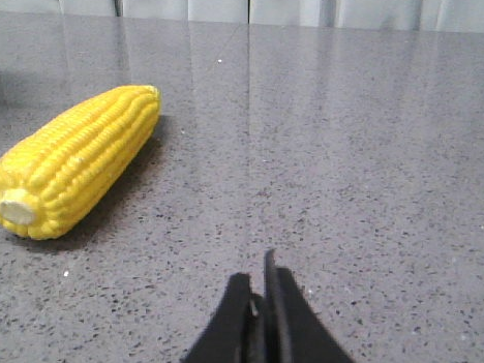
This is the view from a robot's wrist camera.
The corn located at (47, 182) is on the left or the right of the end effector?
left
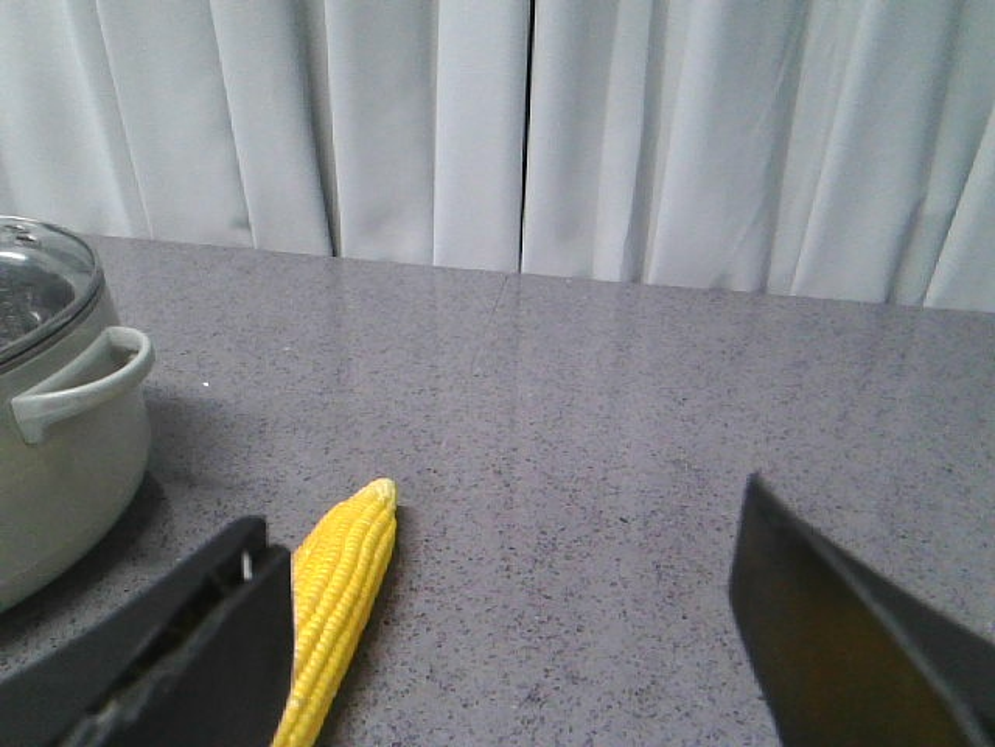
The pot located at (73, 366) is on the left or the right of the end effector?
left
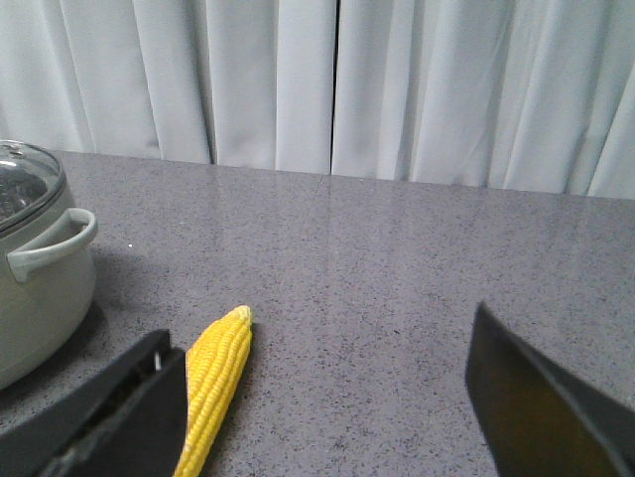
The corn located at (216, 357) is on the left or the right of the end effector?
left
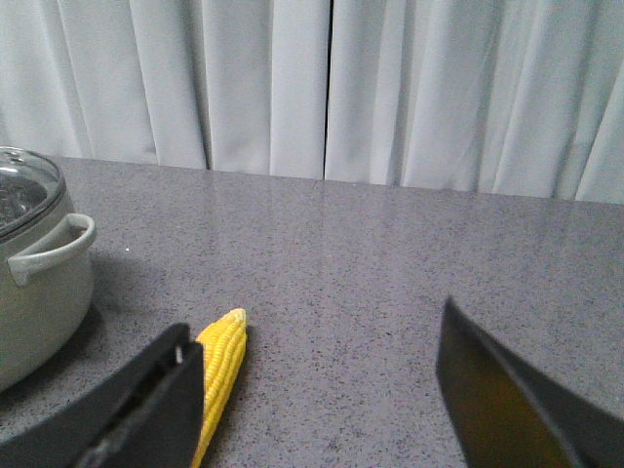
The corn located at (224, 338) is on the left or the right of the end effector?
left
